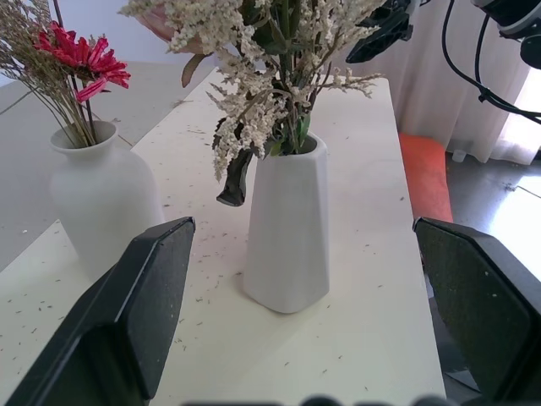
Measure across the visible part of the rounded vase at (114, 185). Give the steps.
Real span ≈ 7.4 cm
Endpoints: (57, 215), (149, 167)
Span in pixels = sqrt((149 - 57)^2 + (215 - 167)^2) = 104 px
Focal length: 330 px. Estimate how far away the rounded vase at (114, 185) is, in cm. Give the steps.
Depth = focal length * real span / span in pixels = 330 * 7.4 / 104 = 23.5 cm
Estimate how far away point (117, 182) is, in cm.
23.8
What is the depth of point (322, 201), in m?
0.227
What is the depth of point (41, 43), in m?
0.193
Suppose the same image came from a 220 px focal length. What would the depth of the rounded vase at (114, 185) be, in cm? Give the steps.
Depth = focal length * real span / span in pixels = 220 * 7.4 / 104 = 15.7 cm
